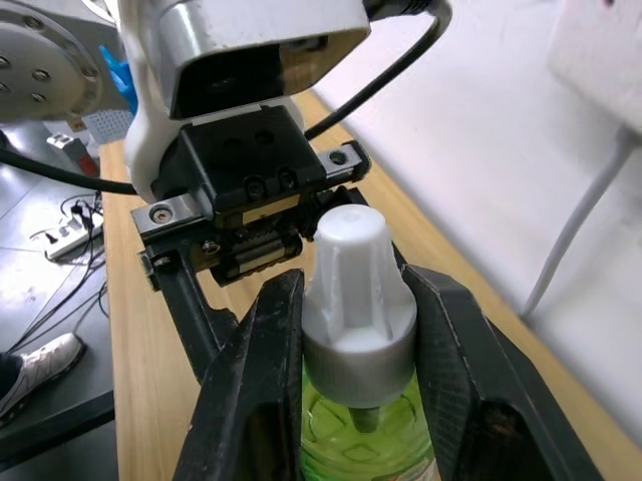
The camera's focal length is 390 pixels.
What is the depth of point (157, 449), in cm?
25.1
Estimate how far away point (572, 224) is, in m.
0.219
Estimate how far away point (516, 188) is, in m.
0.256
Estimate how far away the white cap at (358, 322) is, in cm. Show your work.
Physical size ≈ 4.3 cm
Edge pixels: (355, 407), (363, 206)
Size in the image = √((363 − 355)² + (407 − 206)²) = 201 px
Depth = focal length × physical size / size in the image = 390 × 4.3 / 201 = 8.3 cm
